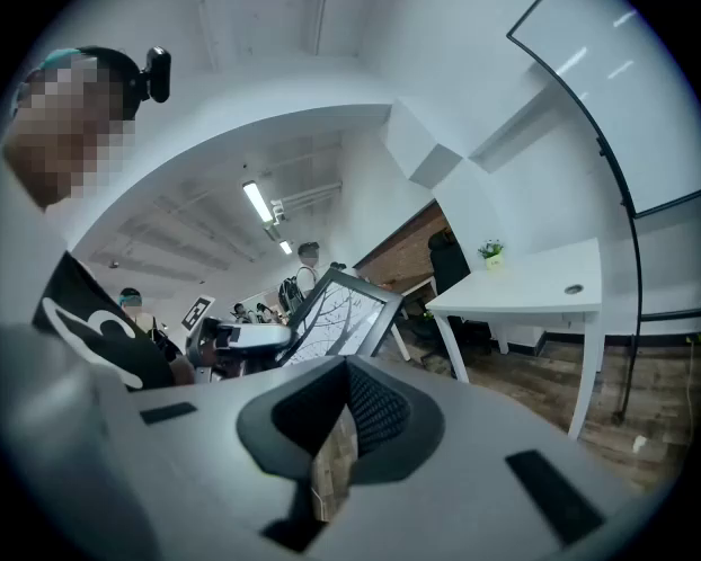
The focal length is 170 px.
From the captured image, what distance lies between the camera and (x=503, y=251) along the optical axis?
2.861 feet

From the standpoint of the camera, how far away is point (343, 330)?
0.17m

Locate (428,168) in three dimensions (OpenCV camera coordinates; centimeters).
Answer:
(56.5, -80.6, 102.9)

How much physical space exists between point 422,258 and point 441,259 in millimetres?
555

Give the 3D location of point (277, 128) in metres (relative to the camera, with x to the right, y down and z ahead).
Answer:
(-0.470, -0.972, 0.825)

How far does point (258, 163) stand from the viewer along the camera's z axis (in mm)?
2118

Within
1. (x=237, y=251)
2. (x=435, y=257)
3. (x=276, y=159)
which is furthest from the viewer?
(x=237, y=251)

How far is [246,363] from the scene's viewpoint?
0.653 ft

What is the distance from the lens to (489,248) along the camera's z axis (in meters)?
0.85

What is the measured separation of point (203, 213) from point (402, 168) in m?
3.67

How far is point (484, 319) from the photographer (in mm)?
613

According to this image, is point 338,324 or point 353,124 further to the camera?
point 353,124

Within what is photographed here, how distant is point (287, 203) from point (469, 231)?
288.2 centimetres

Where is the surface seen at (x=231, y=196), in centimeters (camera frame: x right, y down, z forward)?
(-226.8, -158.6, 266.2)

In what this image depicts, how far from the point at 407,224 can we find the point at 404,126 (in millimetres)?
1203

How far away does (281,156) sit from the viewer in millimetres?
2145

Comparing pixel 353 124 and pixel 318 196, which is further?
pixel 318 196

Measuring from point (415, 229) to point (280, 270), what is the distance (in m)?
5.00

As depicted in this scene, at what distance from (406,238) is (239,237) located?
427.5 cm

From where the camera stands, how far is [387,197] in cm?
195.8

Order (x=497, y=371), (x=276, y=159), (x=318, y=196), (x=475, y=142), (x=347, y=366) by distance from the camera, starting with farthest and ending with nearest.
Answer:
(x=318, y=196), (x=276, y=159), (x=497, y=371), (x=475, y=142), (x=347, y=366)

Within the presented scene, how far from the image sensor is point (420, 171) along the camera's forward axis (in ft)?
3.56

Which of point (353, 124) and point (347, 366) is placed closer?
point (347, 366)
